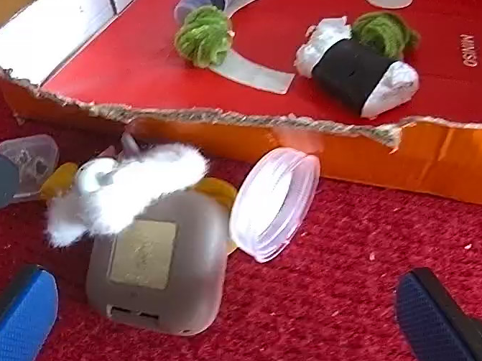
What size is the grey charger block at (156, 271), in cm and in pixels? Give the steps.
Actual size ~ 4.6 cm
Edge pixels: (148, 328), (168, 195)
Size in pixels = sqrt((168 - 148)**2 + (328 - 195)**2) = 134 px
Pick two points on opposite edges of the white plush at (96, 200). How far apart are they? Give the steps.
Actual size ~ 5.8 cm
Edge pixels: (45, 232), (186, 145)
Size in pixels = sqrt((186 - 45)**2 + (232 - 145)**2) = 166 px
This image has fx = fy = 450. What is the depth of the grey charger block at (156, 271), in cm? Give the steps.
Depth = focal length * actual size / size in pixels = 450 * 4.6 / 134 = 15.4 cm
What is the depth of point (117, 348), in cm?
14.7
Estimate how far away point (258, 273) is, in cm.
16.0
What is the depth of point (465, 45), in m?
0.233
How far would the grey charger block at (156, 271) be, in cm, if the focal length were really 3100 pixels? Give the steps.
Depth = focal length * actual size / size in pixels = 3100 * 4.6 / 134 = 106.4 cm
